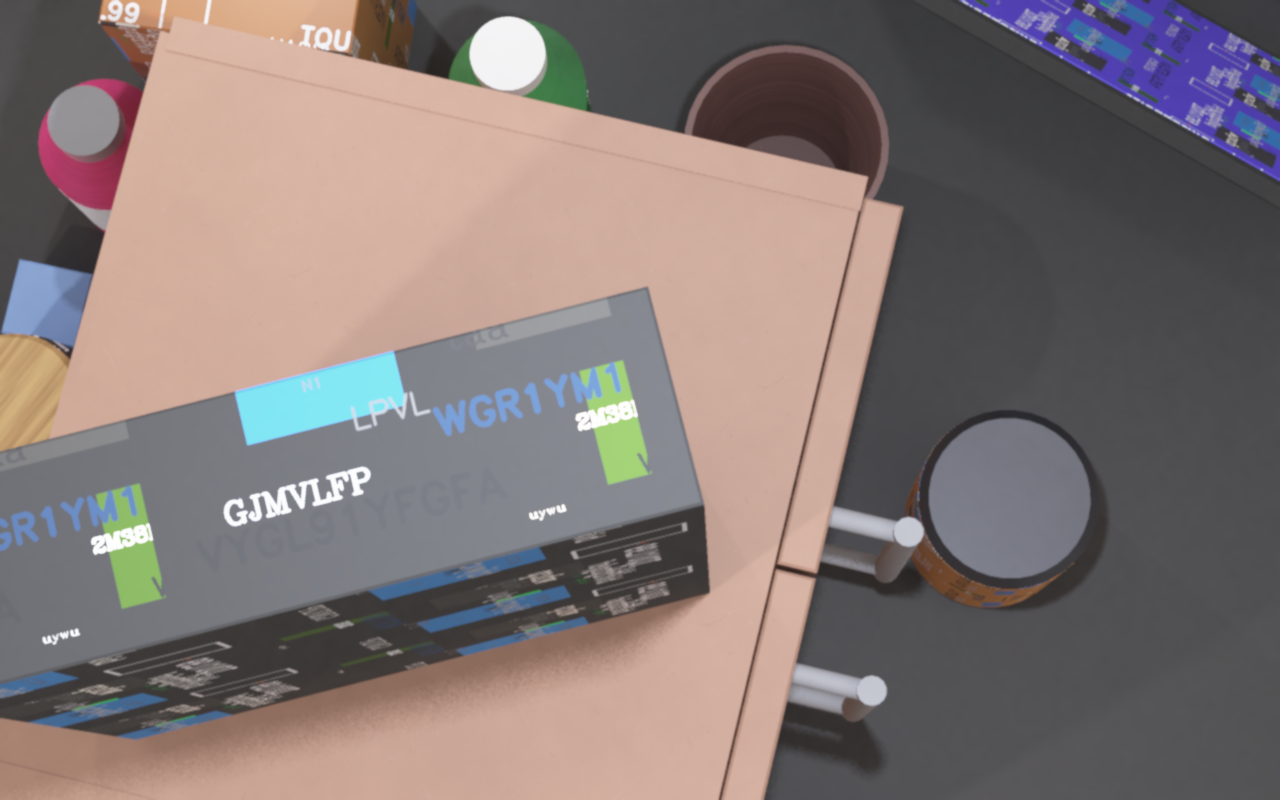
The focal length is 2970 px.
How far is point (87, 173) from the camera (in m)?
1.252
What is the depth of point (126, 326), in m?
1.043
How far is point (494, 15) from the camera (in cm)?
136.2
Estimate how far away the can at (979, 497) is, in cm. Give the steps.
Real size ≈ 7.3 cm
Opposite edges: (923, 466), (1080, 554)
Size in pixels = √((1080 - 923)² + (554 - 466)²) = 180 px
Distance = focal length · real size / size in pixels = 2970 · 7.3 / 180 = 120.5 cm
